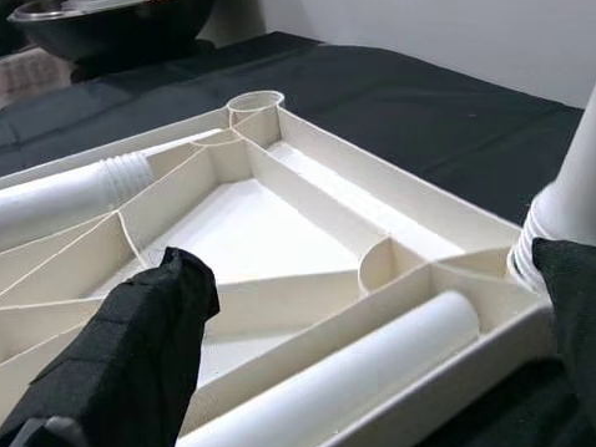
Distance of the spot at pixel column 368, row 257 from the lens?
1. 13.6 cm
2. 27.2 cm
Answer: 2
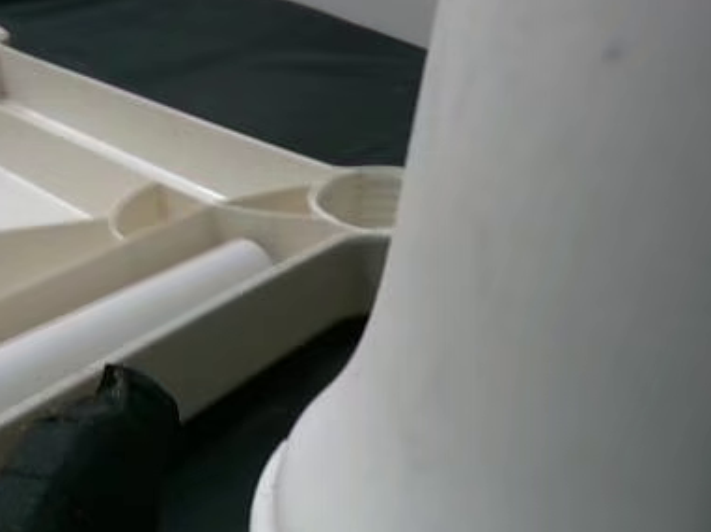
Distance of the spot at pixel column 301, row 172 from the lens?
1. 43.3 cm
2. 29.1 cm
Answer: 2
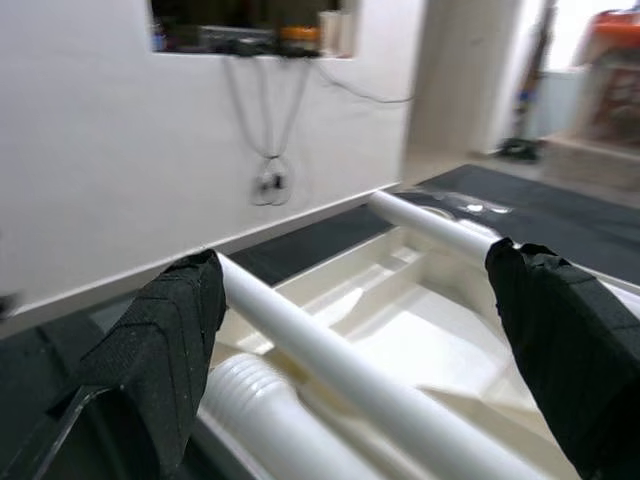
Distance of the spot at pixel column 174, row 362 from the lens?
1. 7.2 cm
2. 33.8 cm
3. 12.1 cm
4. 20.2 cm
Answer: 1
